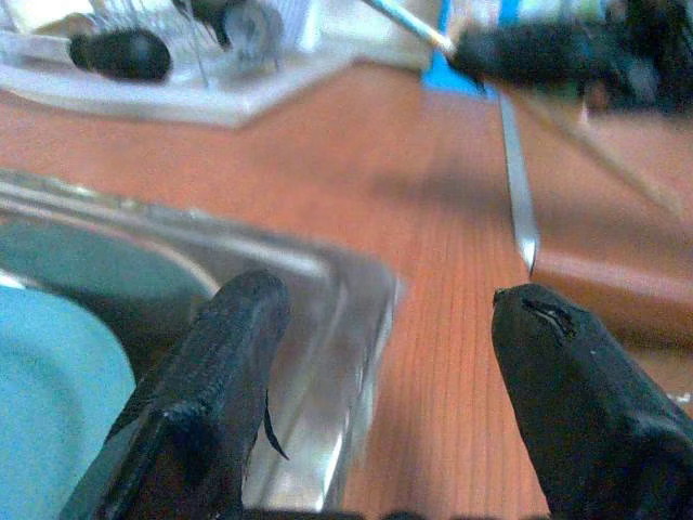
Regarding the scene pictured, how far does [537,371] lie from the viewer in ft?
0.264

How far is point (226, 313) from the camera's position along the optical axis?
3.04 inches

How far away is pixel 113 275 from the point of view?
227 millimetres

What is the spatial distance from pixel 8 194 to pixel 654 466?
297 millimetres

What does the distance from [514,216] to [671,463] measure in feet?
0.828

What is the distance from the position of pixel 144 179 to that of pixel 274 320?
0.749 feet

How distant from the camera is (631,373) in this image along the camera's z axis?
0.065m

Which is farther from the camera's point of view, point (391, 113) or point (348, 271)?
point (391, 113)

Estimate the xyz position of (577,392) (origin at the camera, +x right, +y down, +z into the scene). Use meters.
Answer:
(0.036, 0.021, 0.068)

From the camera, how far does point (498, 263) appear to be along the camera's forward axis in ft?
0.788

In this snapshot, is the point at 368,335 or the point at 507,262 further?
the point at 507,262

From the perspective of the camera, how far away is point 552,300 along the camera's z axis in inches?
3.38

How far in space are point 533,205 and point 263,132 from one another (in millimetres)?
225

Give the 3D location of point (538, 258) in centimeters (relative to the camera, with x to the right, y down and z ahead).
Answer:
(11.3, -0.1, 25.7)

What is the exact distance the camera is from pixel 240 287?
0.287 feet

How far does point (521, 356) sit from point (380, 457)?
0.072m

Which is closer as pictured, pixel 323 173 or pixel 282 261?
pixel 282 261

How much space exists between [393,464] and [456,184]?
0.230m

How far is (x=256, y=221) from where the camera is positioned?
250 mm

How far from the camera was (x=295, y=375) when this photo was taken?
0.508 feet

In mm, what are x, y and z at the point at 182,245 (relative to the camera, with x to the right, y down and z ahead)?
(-81, -8, 215)

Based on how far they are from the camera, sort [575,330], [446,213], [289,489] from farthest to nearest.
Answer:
[446,213] → [289,489] → [575,330]

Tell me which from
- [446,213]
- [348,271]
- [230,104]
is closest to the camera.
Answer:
[348,271]
